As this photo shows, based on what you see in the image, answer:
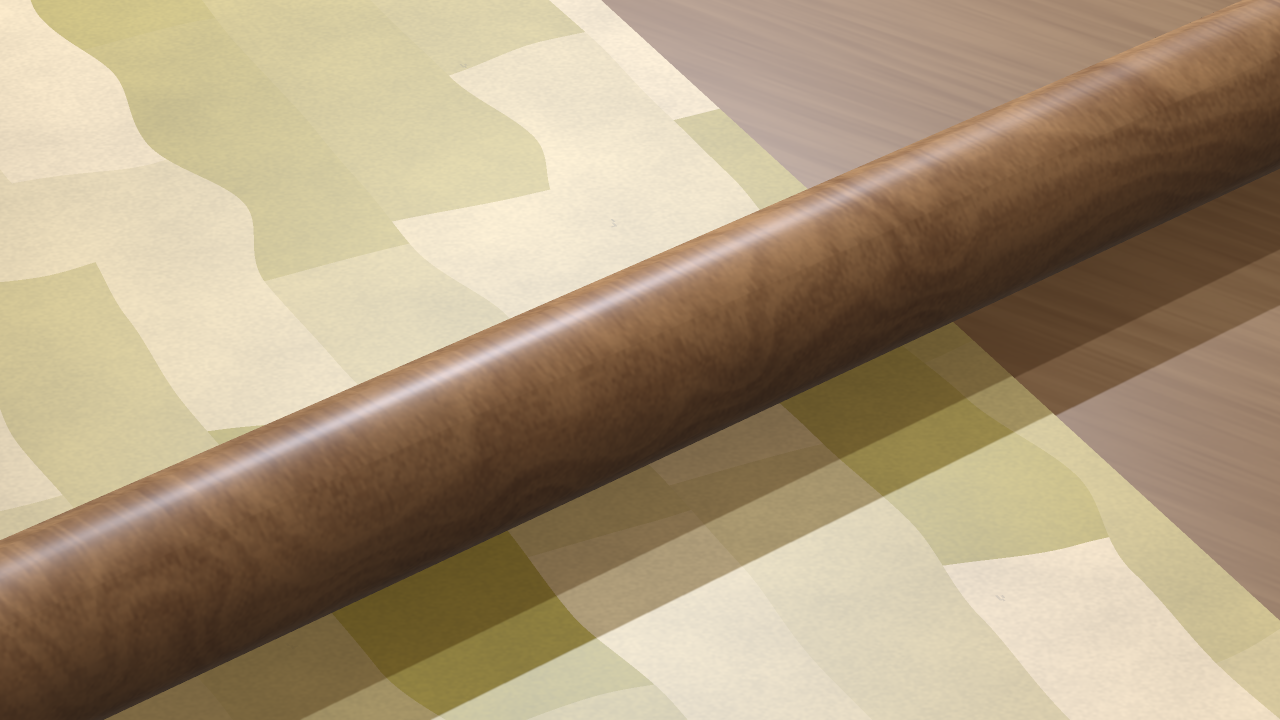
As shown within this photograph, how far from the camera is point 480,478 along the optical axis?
57.8 centimetres

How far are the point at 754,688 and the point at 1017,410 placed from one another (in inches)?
2.97

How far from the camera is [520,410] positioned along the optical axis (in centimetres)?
58.3

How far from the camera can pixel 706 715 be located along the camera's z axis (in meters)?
0.563

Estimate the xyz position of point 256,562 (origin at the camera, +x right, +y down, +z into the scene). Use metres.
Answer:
(-0.047, 0.025, 0.558)

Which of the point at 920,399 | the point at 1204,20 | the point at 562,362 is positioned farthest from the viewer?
the point at 1204,20

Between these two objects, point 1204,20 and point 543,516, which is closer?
point 543,516

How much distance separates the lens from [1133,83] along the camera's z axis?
25.66 inches

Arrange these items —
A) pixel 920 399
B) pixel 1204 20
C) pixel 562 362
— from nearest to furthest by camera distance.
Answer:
pixel 562 362 < pixel 920 399 < pixel 1204 20

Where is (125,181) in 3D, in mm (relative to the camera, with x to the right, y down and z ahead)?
(-76, -26, 679)

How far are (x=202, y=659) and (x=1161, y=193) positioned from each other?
169 millimetres

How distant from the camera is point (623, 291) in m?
0.601

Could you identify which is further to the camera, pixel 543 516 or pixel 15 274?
pixel 15 274

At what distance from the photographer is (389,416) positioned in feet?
1.886

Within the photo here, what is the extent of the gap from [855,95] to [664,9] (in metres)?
0.041

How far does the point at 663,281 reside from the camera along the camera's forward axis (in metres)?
0.603

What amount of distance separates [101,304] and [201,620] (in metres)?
0.105

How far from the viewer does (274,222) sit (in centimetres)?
66.9

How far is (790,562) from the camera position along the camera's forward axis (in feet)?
1.942

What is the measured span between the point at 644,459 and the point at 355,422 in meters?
0.046

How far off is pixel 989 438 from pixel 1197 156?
0.062m

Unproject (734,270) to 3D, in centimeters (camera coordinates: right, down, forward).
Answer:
(1.3, -1.2, 60.7)

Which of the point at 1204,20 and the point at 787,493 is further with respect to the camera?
the point at 1204,20
